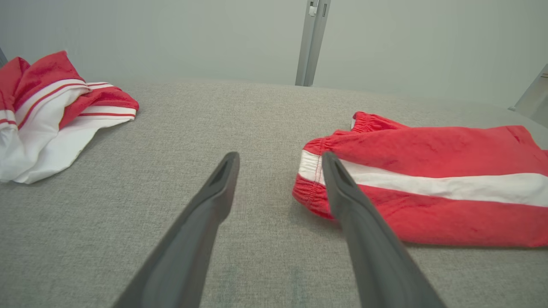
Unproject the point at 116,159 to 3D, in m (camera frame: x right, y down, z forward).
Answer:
(-0.169, 0.017, 0.215)

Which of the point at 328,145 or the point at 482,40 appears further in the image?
the point at 482,40

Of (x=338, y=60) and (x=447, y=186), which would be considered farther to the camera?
(x=338, y=60)

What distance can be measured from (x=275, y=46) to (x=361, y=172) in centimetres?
61.0

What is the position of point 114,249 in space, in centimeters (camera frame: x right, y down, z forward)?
(-12.2, 8.1, 15.0)

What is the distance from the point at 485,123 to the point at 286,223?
0.446m

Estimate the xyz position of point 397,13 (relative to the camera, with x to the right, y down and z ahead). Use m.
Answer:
(0.386, -0.413, 0.648)

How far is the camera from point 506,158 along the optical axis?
21.6 cm

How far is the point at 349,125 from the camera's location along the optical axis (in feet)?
0.997

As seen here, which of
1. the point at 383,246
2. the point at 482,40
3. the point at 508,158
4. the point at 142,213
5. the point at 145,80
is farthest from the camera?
the point at 482,40

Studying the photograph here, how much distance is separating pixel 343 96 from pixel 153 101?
1.100 feet

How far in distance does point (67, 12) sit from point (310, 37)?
0.730m

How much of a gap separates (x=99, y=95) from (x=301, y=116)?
27.0 cm

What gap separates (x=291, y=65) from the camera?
72.1cm

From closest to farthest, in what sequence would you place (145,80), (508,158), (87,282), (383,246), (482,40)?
(383,246), (87,282), (508,158), (145,80), (482,40)

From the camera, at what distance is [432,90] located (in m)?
0.809

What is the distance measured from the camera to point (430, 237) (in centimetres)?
16.5

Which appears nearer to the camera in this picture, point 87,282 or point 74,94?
point 87,282

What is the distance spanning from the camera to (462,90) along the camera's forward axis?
2.680 feet

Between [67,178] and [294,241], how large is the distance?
22.4 cm

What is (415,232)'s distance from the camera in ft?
0.535

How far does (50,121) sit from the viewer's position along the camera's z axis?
223mm

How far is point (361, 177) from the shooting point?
173 mm
